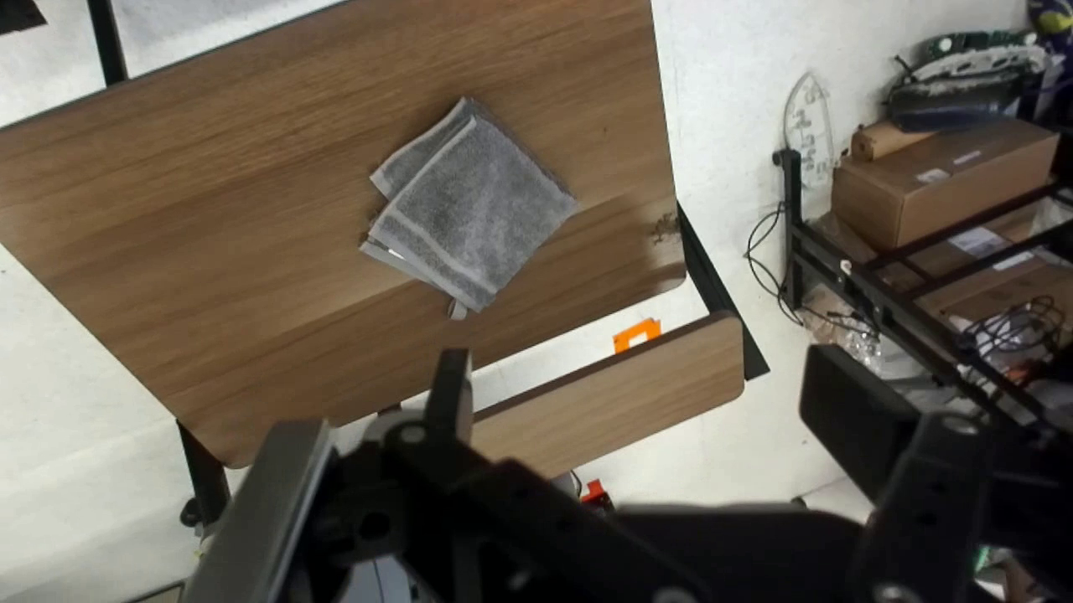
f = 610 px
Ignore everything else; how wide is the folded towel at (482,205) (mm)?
~187 mm
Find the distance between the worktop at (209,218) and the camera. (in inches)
~22.9 in
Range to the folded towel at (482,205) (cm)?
~64.0 cm
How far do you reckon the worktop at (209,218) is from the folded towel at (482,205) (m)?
~0.259 m
